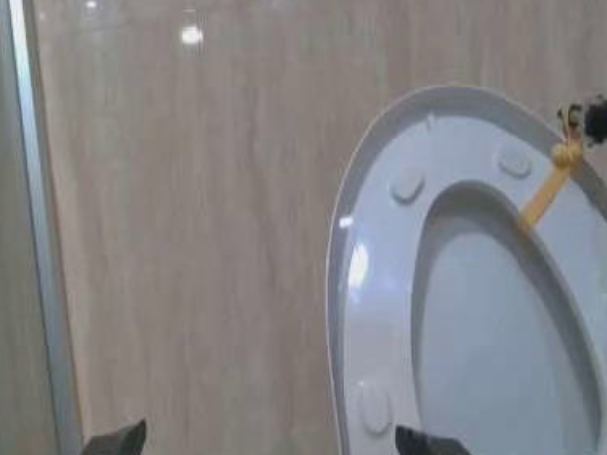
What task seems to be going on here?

Possibly lifting or lowering a toilet seat

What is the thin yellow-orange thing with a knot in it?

It looks like a strap or band tied around the white seat.

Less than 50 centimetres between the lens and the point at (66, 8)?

No

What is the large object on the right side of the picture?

A raised toilet seat and lid

